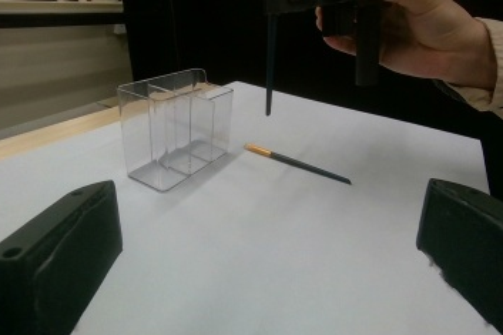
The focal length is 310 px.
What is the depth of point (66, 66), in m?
1.489
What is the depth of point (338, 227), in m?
0.299
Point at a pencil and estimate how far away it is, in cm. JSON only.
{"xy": [251, 147], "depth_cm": 42.1}
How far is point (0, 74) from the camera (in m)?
1.267
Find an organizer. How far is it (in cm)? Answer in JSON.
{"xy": [175, 107], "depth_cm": 29.1}
